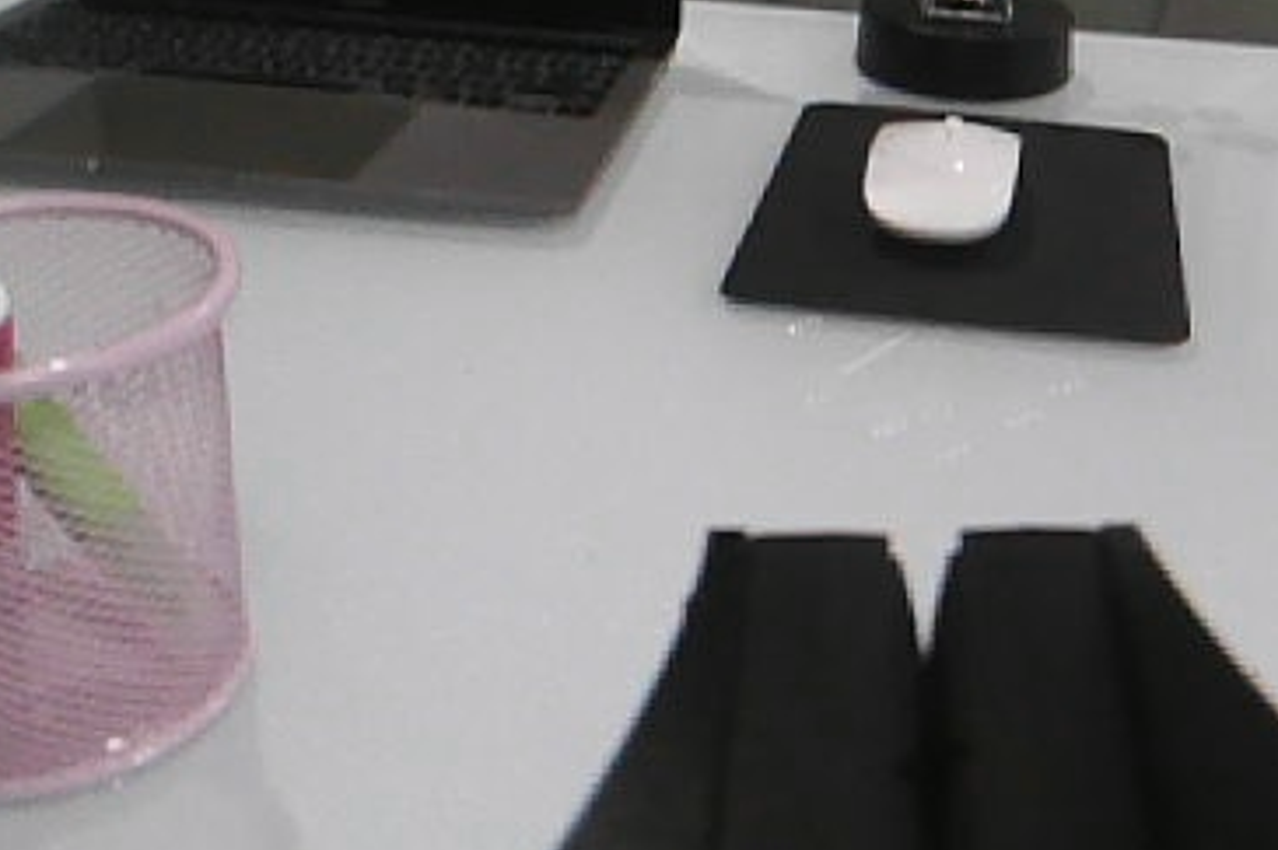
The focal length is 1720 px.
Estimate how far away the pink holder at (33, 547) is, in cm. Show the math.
True size ~ 13.1 cm
Edge pixels: (7, 199), (30, 797)
Size in the image = sqrt((30 - 7)**2 + (797 - 199)**2) = 598 px
Distance = focal length * true size / size in the image = 1720 * 13.1 / 598 = 37.7 cm
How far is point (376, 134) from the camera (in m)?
0.687
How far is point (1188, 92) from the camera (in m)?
0.834
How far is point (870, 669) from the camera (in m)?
0.098
